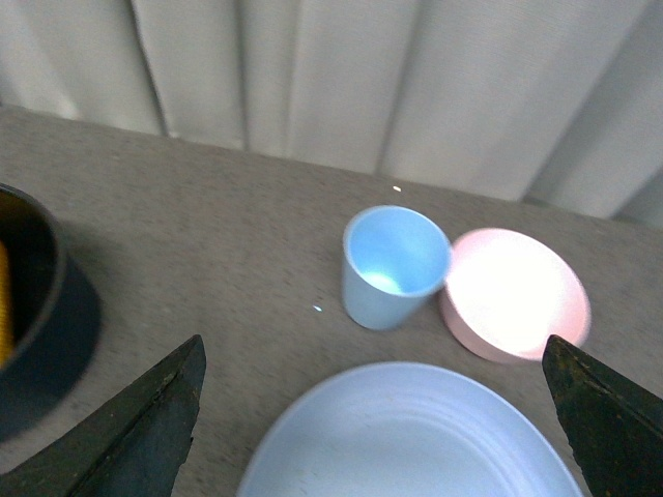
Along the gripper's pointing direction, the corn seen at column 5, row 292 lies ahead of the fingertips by 16.5 cm.
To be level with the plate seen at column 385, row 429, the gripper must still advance 11.4 cm.
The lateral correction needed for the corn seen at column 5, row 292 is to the left.
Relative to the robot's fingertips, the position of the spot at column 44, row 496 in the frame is lower.
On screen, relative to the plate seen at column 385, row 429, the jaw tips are higher.
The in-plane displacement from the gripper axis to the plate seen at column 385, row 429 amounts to 3.0 cm right and 18.3 cm down.
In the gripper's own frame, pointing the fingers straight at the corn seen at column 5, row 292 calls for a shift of 24.4 cm left and 10.2 cm down.
